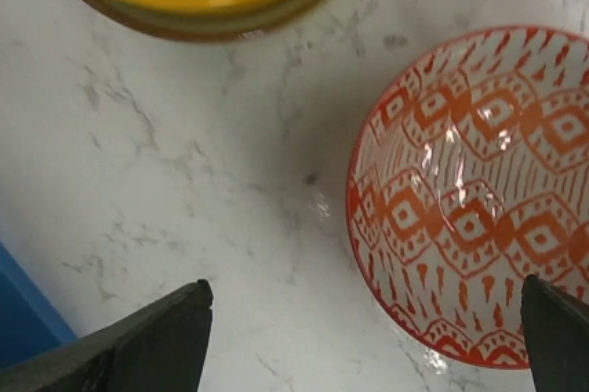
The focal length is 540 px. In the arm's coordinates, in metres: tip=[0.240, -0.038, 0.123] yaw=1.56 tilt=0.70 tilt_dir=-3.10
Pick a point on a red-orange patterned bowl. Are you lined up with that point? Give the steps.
Red-orange patterned bowl: at (515, 193)
Going straight down, the gripper lands at: (370, 255)
Offset right in the picture ≈ 0.059 m
Offset up in the picture ≈ 0.016 m
Picture right, in the arm's axes = (cos(yaw), sin(yaw)) = (cos(1.56), sin(1.56)) = (0.011, 1.000)
Picture up, in the arm's axes = (-sin(yaw), cos(yaw)) = (-1.000, 0.011)
Move = offset right × picture right + offset up × picture up = 0.059 × (0.011, 1.000) + 0.016 × (-1.000, 0.011) = (-0.015, 0.059) m
New position = tip + move = (0.240, -0.038) + (-0.015, 0.059) = (0.225, 0.021) m
Distance to move = √((-0.015)² + 0.059²) = 0.061 m
Lined up (within 0.02 m)? 0.061 ≥ 0.02, so no
